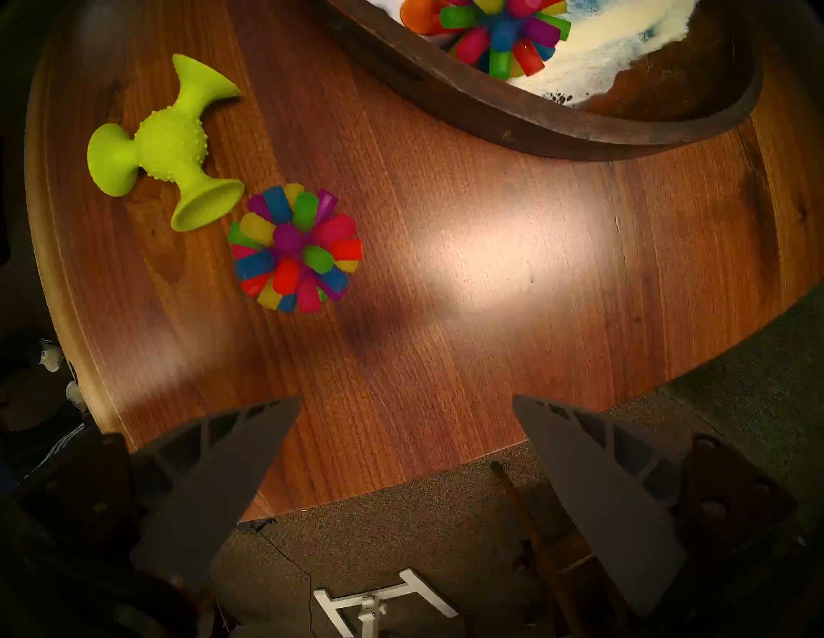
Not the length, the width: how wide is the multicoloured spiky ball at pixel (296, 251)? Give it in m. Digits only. 0.066
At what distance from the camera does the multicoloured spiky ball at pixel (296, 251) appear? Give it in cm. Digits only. 15.6
